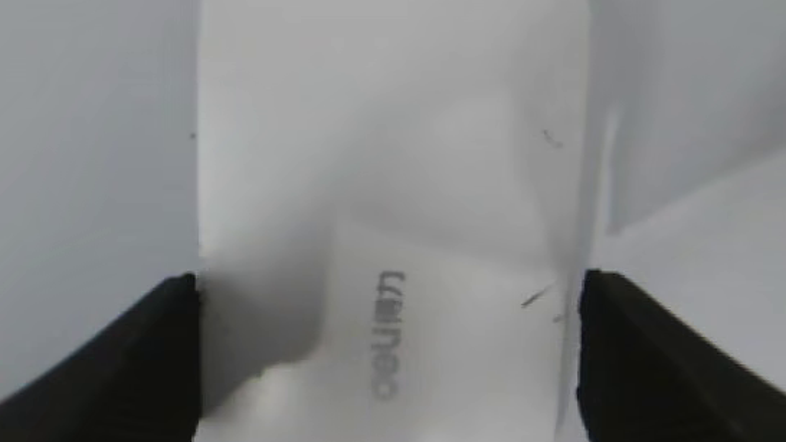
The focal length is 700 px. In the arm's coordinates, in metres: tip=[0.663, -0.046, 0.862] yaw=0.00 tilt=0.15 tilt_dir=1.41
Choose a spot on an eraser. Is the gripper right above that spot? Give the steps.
Eraser: pixel (387, 141)
Where the gripper would land: (391, 320)
Error right in the image ≈ -0.001 m
Error up in the image ≈ 0.032 m
Image right, in the arm's axes = (cos(yaw), sin(yaw)) = (cos(0.00), sin(0.00)) = (1.000, 0.000)
Image up, in the arm's axes = (-sin(yaw), cos(yaw)) = (0.000, 1.000)
Move = error right · image right + error up · image up = -0.001 · (1.000, 0.000) + 0.032 · (0.000, 1.000) = (-0.001, 0.032) m
New position = tip + move = (0.663, -0.046) + (-0.001, 0.032) = (0.662, -0.014) m
Distance to move = √((-0.001)² + 0.032²) = 0.032 m
Lined up (within 0.02 m)? 0.032 ≥ 0.02, so no
